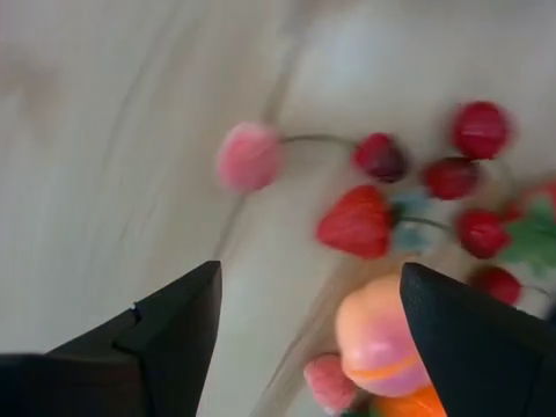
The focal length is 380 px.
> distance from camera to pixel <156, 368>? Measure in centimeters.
6.3 cm
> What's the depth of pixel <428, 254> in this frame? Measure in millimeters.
195 mm
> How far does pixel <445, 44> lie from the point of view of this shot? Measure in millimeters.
157 mm
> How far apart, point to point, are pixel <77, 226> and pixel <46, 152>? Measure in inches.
1.4 in
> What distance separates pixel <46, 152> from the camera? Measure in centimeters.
16.4 cm
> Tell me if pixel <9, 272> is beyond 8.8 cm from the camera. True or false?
true
